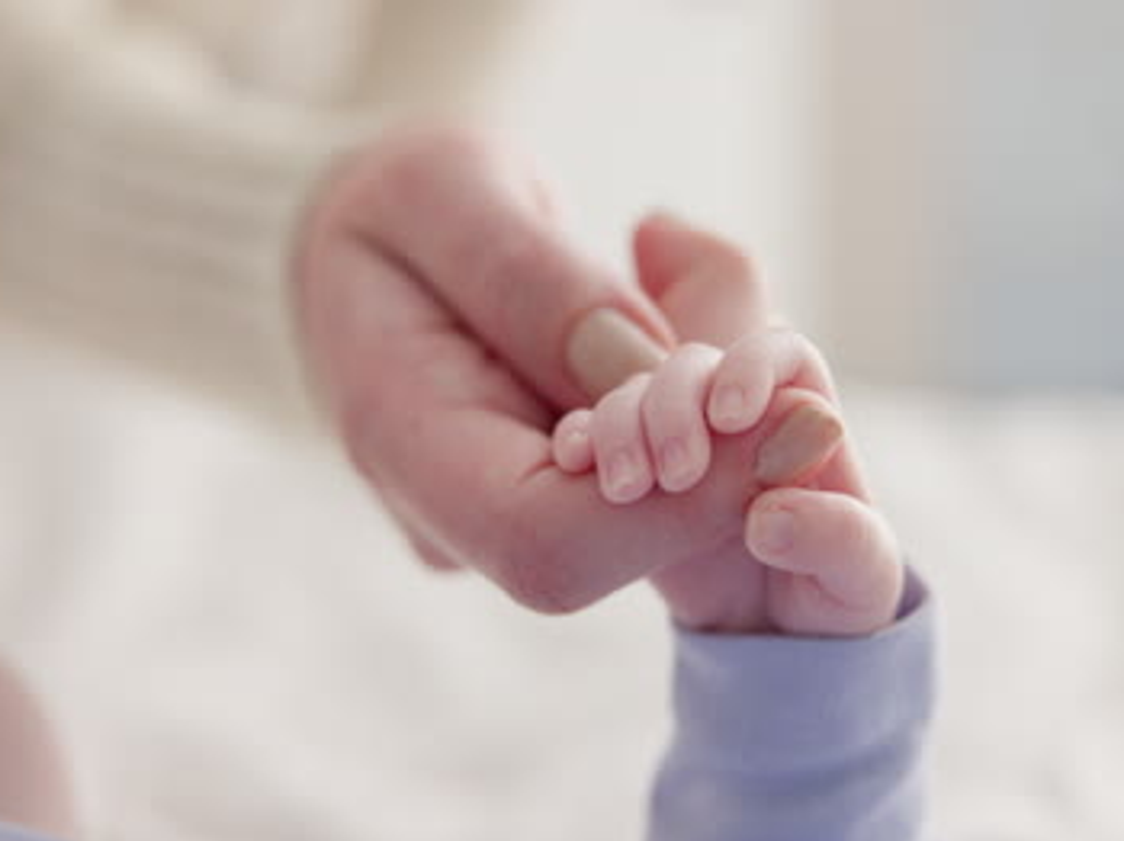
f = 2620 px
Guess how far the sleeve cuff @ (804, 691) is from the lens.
0.428 metres.
